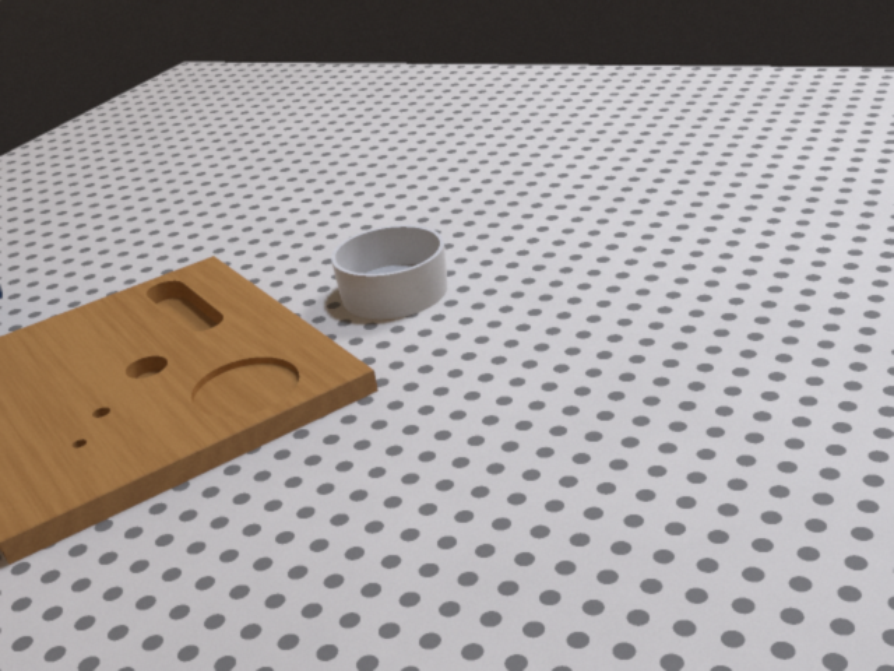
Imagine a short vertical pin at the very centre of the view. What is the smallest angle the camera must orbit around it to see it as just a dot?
Approximately 60°.
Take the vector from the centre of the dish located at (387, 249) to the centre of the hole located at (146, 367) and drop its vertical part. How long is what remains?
Approximately 0.122 metres.
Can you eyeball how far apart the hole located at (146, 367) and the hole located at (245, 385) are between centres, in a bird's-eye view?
Approximately 0.053 metres.
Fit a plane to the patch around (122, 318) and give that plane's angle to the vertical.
Approximately 90°.
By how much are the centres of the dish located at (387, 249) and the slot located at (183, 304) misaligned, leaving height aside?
Approximately 0.099 metres.
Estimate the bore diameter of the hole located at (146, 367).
Approximately 0.018 metres.
